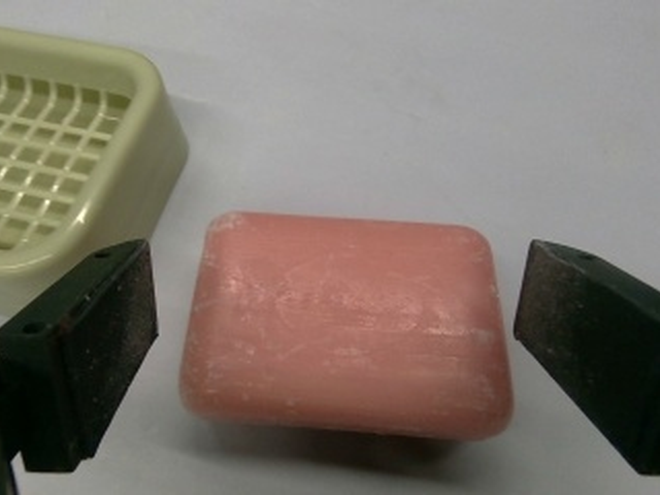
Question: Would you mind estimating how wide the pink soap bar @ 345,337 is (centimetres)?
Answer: The pink soap bar @ 345,337: about 5.0 centimeters.

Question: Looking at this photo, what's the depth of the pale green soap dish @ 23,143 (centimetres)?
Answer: 14.8 centimeters, roughly.

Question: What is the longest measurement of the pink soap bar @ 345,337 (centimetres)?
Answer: I'd guess 7.3 centimeters.

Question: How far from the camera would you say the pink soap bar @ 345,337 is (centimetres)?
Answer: Somewhere near 10.2 centimeters.

